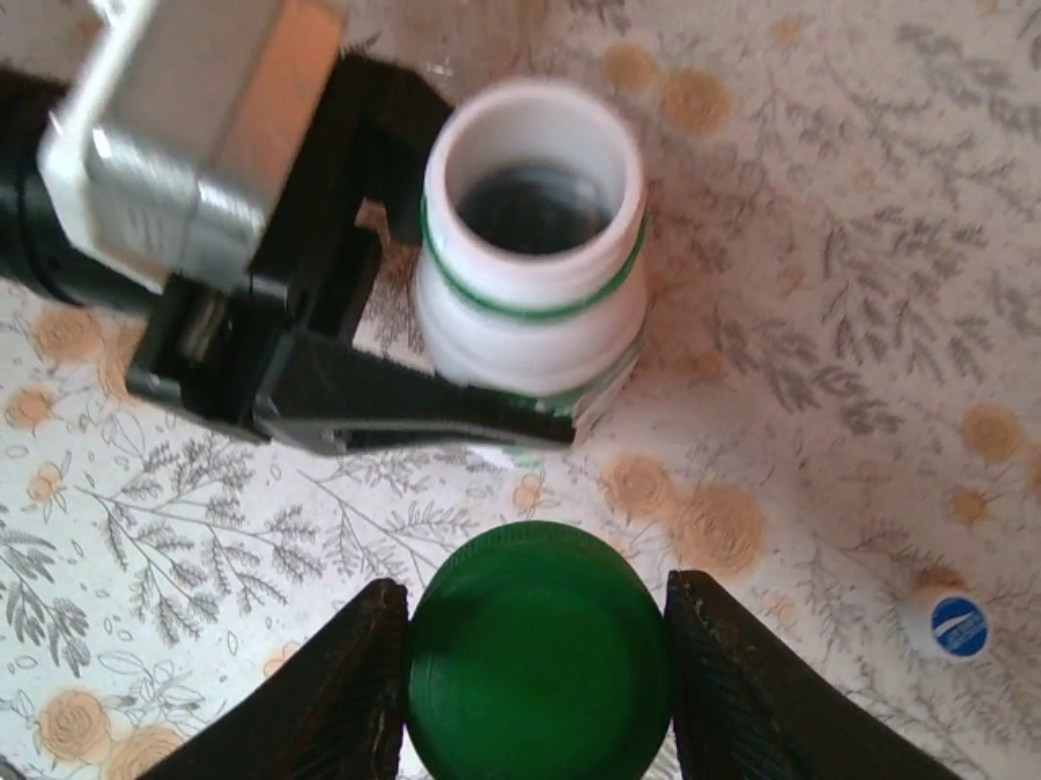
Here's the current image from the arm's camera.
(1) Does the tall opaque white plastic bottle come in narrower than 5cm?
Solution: Yes
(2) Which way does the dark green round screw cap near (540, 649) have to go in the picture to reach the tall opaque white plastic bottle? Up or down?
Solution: Up
